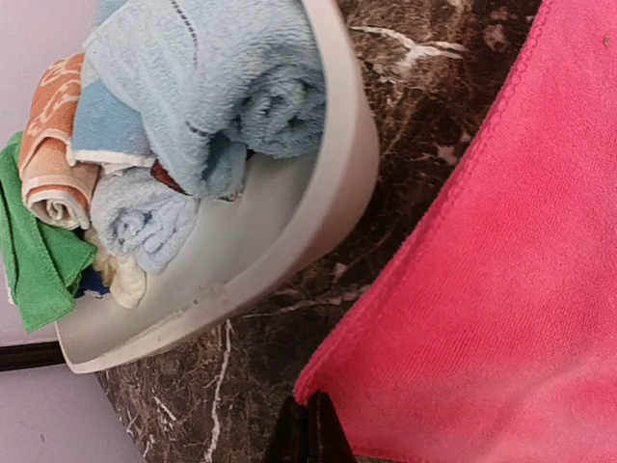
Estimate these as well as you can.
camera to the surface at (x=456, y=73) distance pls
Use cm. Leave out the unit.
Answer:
13.4
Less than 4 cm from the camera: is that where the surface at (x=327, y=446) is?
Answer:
Nope
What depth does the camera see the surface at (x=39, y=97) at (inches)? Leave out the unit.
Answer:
7.6
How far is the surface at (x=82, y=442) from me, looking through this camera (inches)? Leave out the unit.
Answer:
12.8
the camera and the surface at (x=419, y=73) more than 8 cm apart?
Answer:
Yep
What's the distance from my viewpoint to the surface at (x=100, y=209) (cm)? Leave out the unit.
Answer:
19.3
